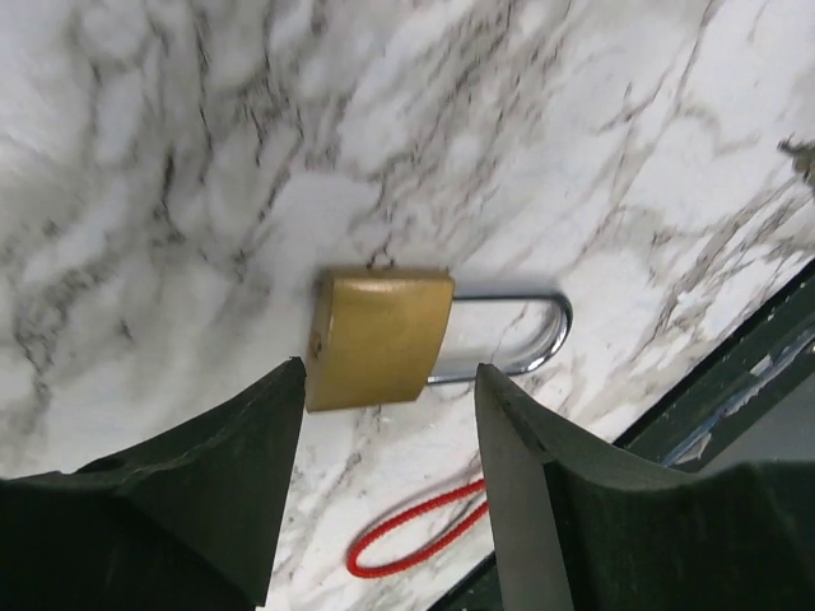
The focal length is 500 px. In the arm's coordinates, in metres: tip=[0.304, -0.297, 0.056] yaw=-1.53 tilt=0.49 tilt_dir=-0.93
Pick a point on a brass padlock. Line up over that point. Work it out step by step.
Brass padlock: pixel (380, 318)
Where the gripper would land: (364, 332)
Offset right in the image: about 0.005 m
Offset up in the image: about 0.004 m
Image right, in the arm's axes = (cos(yaw), sin(yaw)) = (cos(-1.53), sin(-1.53)) = (0.041, -0.999)
Image up, in the arm's axes = (-sin(yaw), cos(yaw)) = (0.999, 0.041)
Move = offset right * image right + offset up * image up = 0.005 * (0.041, -0.999) + 0.004 * (0.999, 0.041) = (0.004, -0.005) m
Target = tip + move = (0.304, -0.297) + (0.004, -0.005) = (0.308, -0.302) m
Length of the move = sqrt(0.004^2 + (-0.005)^2) = 0.006 m
Lined up before moving (within 0.02 m)? 0.006 < 0.02, so yes
